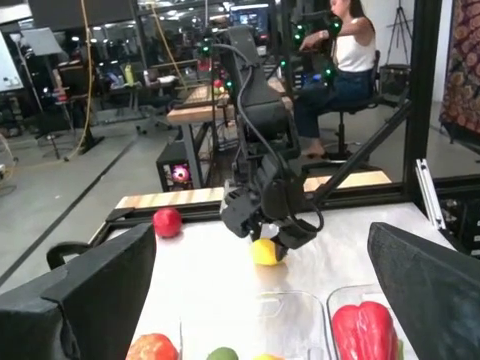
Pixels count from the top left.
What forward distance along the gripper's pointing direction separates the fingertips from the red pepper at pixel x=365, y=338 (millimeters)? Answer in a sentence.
Depth-wise, along the approach, the red pepper at pixel x=365, y=338 lies in front of the fingers by 164mm.
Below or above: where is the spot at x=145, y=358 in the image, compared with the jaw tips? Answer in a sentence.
The spot at x=145, y=358 appears below the jaw tips in the image.
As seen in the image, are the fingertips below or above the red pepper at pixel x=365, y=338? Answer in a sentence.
The fingertips appear above the red pepper at pixel x=365, y=338 in the image.
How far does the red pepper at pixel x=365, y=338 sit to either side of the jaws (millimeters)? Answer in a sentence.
Lining my fingers up with the red pepper at pixel x=365, y=338 takes a sideways move of 128mm right.
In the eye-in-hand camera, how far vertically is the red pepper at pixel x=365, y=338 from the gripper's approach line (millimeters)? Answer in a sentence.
In the wrist camera image, the vertical offset of the red pepper at pixel x=365, y=338 from the gripper's pointing line is 211mm down.
